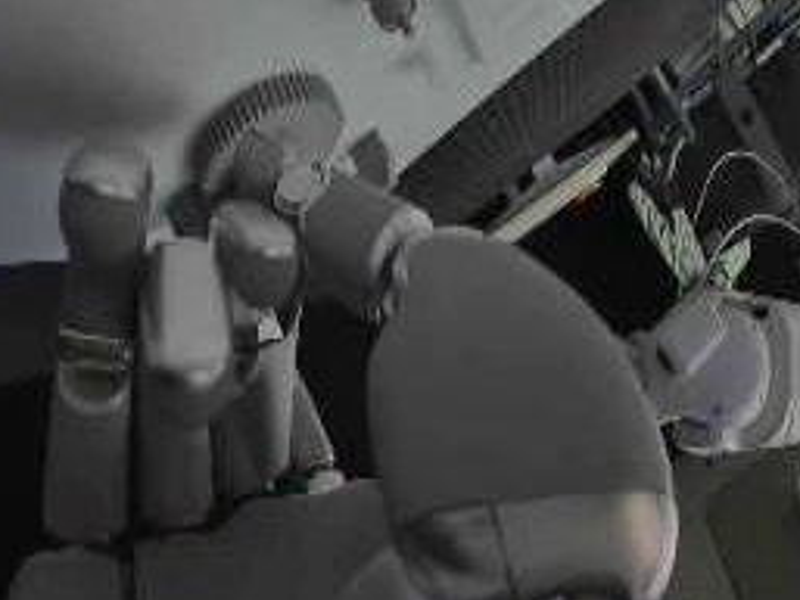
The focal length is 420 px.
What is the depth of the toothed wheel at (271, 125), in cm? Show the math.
Physical size ≈ 5.6 cm
Opposite edges: (190, 152), (338, 104)
Apparent size = √((338 − 190)² + (152 − 104)²) = 156 px
Distance = focal length × physical size ÷ apparent size = 420 × 5.6 ÷ 156 = 15.1 cm
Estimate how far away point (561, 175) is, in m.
1.176
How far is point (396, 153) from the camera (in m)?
0.260
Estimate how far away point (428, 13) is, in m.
0.150
